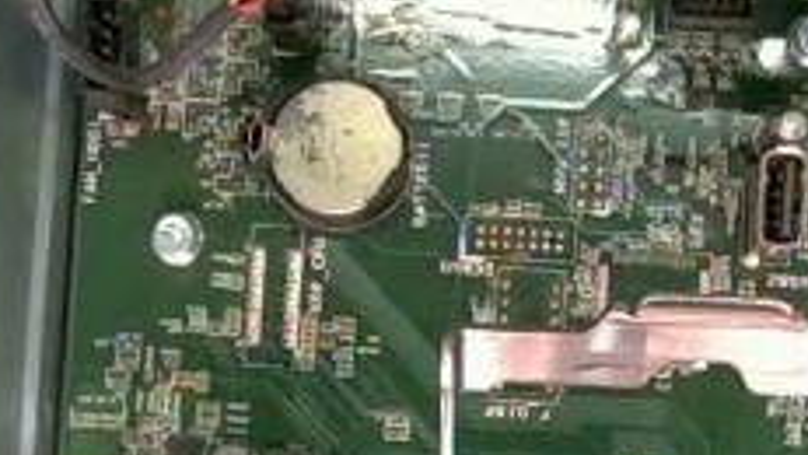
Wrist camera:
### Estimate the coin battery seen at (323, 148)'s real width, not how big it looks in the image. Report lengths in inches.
0.8 inches

